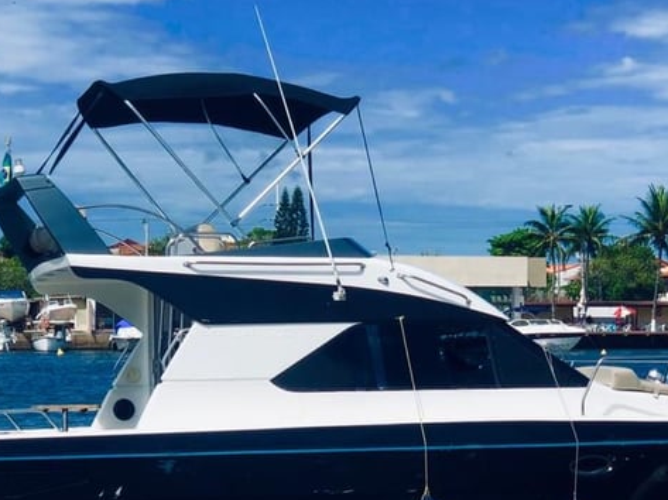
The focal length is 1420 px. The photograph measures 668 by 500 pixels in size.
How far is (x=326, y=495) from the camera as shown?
42.5 ft

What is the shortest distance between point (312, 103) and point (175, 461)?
3944 millimetres

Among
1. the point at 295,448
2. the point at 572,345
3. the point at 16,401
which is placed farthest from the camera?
the point at 572,345

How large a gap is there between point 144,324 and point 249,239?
1.41 metres

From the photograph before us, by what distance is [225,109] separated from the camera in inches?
574

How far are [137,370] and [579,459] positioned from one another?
14.3 feet

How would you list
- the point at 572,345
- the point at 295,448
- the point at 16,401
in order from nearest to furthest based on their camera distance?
the point at 295,448 < the point at 16,401 < the point at 572,345

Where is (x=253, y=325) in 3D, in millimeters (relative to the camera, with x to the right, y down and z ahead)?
(-755, 710, 13289)

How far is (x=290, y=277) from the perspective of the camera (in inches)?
524

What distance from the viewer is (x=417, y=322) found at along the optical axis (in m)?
13.6

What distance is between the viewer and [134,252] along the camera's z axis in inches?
646

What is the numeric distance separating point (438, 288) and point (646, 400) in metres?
2.42

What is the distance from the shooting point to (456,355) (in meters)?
13.7

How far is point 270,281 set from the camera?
13.3 metres

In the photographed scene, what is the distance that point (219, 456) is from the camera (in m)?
12.7

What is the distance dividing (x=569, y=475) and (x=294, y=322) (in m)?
2.99

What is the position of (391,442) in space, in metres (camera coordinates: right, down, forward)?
(0.53, 1.76, 12.85)

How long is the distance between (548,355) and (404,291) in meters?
1.72

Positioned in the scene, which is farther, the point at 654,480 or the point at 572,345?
the point at 572,345

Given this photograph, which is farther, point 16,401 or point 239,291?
point 16,401

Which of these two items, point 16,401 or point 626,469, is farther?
point 16,401

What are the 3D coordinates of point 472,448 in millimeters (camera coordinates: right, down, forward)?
(1272, 1824, 12961)

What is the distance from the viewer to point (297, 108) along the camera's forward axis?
1449 cm
